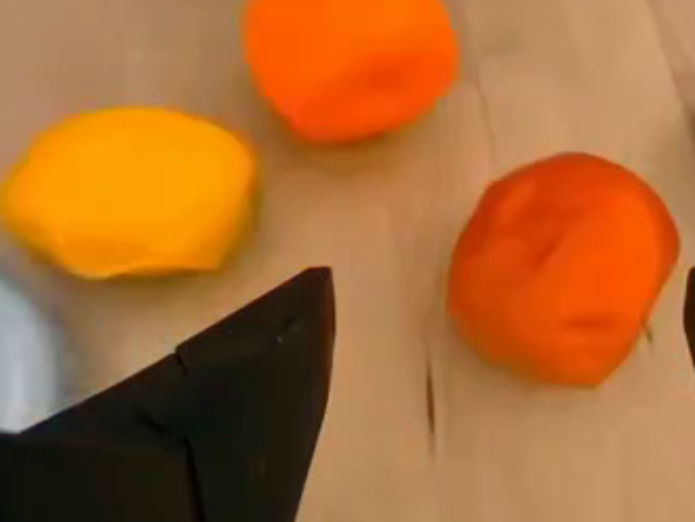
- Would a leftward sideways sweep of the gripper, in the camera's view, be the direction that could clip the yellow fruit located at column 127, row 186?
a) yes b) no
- a
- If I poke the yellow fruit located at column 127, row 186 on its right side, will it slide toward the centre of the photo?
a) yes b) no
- b
